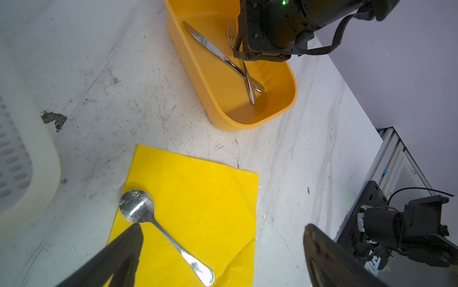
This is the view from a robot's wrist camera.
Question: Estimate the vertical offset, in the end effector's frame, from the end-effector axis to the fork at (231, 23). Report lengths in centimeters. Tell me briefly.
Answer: It's 14.1 centimeters up.

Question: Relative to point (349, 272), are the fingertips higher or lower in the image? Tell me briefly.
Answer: The fingertips are higher in the image.

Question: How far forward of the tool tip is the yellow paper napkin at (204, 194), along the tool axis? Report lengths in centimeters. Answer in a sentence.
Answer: Depth-wise, along the approach, the yellow paper napkin at (204, 194) lies in front of the fingers by 12.3 centimeters.

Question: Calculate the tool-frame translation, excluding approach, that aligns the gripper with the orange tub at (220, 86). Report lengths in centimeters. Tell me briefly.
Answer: Shift 0.5 centimeters to the left and 4.0 centimeters up.

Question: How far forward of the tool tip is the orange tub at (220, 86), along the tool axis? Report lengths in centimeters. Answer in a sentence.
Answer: Depth-wise, along the approach, the orange tub at (220, 86) lies in front of the fingers by 24.3 centimeters.

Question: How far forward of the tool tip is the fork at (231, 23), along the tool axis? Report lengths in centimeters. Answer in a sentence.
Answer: Depth-wise, along the approach, the fork at (231, 23) lies in front of the fingers by 33.5 centimeters.

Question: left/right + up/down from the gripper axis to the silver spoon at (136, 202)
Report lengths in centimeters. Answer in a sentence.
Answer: Move the gripper 10.8 centimeters to the left and 6.5 centimeters down.

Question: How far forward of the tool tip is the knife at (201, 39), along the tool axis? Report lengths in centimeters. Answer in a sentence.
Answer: Depth-wise, along the approach, the knife at (201, 39) lies in front of the fingers by 28.1 centimeters.

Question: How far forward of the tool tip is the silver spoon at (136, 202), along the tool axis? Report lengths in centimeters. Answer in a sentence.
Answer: Depth-wise, along the approach, the silver spoon at (136, 202) lies in front of the fingers by 8.7 centimeters.

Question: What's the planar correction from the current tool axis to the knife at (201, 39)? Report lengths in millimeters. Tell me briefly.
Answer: Go 39 millimeters to the left and 111 millimeters up.

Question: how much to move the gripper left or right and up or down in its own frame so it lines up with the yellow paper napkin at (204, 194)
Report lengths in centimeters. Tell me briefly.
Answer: It's 2.9 centimeters to the left and 8.9 centimeters down.

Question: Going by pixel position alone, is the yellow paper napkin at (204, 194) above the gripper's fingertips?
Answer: Yes.

